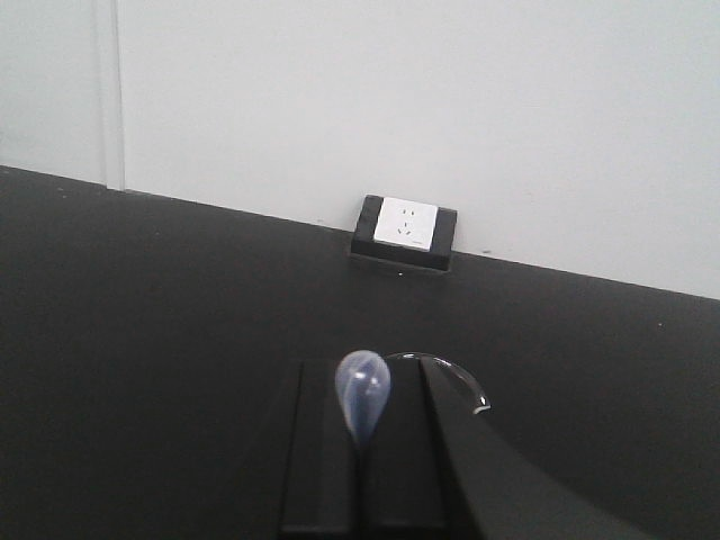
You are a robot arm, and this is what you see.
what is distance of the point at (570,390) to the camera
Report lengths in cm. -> Around 55.8 cm
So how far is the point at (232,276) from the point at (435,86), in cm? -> Around 39.1 cm
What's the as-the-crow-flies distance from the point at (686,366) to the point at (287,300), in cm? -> Around 46.3 cm
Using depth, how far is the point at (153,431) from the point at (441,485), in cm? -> Around 40.5 cm
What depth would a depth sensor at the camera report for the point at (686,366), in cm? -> Around 63.4 cm
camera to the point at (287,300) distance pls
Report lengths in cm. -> Around 65.7 cm
